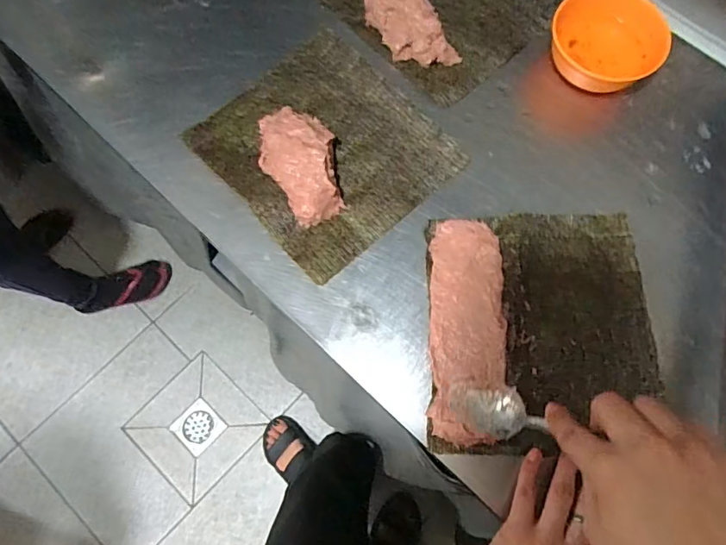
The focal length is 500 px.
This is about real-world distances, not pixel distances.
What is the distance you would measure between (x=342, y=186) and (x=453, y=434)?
9.22 inches

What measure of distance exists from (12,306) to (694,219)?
1449mm

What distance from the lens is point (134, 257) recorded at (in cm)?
127.7

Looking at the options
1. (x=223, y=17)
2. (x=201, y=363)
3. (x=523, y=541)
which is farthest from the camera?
(x=201, y=363)

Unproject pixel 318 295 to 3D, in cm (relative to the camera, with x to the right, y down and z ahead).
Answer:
(-3.8, 2.0, 43.4)

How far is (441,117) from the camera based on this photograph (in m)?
0.484

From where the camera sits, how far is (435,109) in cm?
48.6

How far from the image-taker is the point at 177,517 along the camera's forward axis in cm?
114.4

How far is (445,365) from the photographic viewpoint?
40.6 centimetres

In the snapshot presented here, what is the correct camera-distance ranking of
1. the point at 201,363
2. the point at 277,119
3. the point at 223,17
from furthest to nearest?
the point at 201,363 > the point at 223,17 > the point at 277,119

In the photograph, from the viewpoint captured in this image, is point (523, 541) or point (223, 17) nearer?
point (523, 541)

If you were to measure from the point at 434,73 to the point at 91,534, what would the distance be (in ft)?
4.053

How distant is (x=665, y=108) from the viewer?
494mm

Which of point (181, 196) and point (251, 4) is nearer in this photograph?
point (181, 196)

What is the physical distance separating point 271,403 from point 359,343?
2.796 feet

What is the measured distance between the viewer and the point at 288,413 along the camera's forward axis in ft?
3.932

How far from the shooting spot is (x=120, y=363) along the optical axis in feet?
4.071

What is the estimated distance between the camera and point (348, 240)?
0.449 m

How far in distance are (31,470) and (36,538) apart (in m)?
0.151

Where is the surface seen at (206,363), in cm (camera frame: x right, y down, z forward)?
(-39.0, 22.7, 124.9)

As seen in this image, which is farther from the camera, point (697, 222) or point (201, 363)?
point (201, 363)

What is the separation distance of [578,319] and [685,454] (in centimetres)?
19.6

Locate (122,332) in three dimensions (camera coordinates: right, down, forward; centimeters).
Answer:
(-60.4, 15.1, 126.1)
